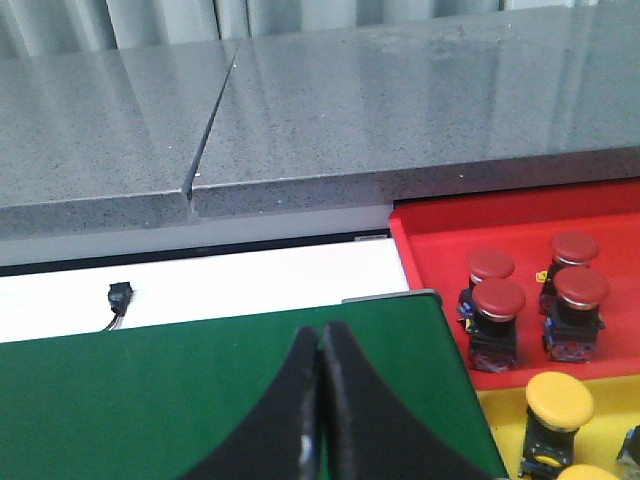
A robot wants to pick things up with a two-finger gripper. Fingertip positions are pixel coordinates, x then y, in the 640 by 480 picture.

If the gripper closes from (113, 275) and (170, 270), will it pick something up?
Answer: No

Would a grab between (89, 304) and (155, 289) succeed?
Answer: Yes

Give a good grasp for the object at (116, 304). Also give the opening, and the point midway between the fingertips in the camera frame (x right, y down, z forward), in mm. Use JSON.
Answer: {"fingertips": [[100, 305], [142, 297]], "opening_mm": 43, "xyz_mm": [-204, 76, 516]}

